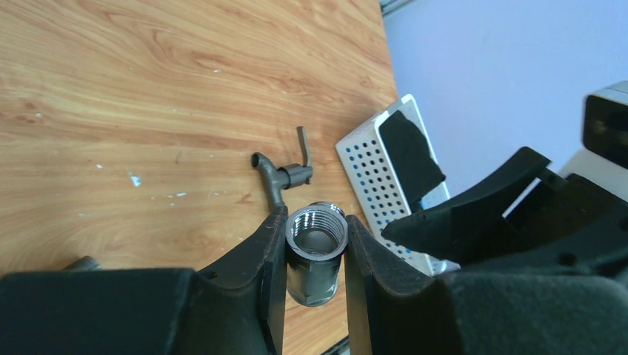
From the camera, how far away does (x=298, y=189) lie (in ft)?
1.408

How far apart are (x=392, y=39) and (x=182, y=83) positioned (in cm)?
71.1

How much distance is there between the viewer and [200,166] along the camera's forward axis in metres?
0.321

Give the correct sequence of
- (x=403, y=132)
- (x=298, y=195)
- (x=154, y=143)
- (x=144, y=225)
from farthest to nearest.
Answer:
1. (x=403, y=132)
2. (x=298, y=195)
3. (x=154, y=143)
4. (x=144, y=225)

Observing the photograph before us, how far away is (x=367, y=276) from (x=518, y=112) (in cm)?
77.2

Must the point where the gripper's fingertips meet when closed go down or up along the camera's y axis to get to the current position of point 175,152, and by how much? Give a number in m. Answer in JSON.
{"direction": "up", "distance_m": 0.045}

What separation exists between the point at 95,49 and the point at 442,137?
0.727 meters

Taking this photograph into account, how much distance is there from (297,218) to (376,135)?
355 mm

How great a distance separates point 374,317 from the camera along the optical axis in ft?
0.203

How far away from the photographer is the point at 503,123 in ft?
2.341

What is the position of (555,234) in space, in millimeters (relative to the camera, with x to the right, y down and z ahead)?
(145, 33, 195)

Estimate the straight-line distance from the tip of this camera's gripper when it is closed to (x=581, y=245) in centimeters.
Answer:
13.7

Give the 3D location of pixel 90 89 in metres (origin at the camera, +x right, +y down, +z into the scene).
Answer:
(-0.186, -0.075, 0.257)

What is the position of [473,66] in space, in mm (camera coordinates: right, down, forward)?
(365, -270, 751)

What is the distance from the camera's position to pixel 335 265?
12.7 centimetres

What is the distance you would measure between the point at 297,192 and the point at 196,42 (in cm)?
21.2

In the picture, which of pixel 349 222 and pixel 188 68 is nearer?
pixel 349 222

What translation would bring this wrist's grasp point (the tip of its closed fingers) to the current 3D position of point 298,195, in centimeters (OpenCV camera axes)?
(-2.8, 0.1, 27.8)

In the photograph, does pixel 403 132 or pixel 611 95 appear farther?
pixel 403 132

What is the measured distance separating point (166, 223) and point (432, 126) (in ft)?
2.295

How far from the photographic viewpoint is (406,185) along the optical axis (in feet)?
1.779

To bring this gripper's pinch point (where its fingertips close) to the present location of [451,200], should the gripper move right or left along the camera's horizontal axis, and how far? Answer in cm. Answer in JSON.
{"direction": "right", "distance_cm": 9.2}

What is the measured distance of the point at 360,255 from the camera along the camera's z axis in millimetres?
94

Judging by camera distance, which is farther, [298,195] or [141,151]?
[298,195]

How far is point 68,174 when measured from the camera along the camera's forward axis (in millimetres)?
234

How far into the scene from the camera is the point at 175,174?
29.9 centimetres

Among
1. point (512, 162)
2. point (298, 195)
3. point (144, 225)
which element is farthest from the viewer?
point (298, 195)
